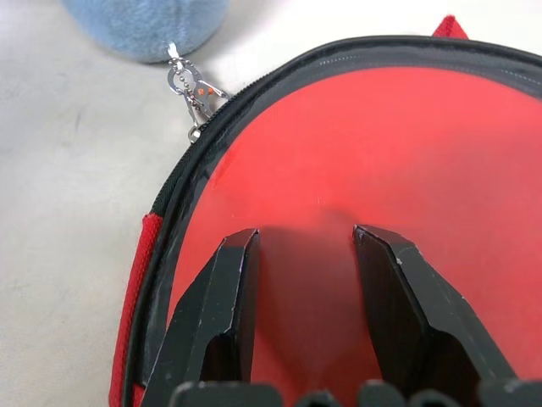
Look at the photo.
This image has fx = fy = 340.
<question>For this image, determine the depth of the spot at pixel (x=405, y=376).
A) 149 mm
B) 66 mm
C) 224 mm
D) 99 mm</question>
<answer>B)</answer>
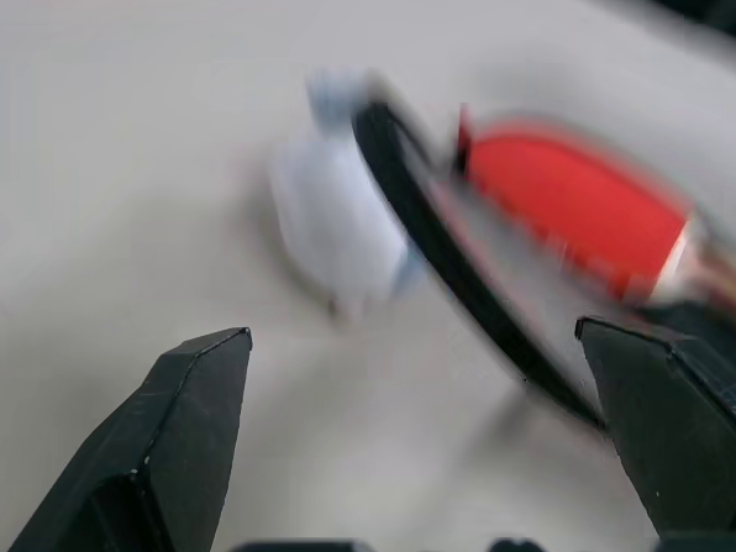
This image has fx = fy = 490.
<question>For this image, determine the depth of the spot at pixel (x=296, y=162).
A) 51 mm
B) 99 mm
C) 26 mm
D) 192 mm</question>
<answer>D)</answer>
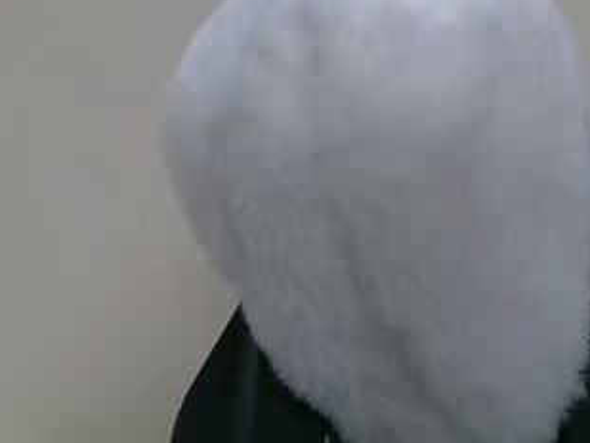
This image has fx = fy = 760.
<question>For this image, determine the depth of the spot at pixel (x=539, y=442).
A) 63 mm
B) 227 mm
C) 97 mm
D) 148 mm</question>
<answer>A)</answer>
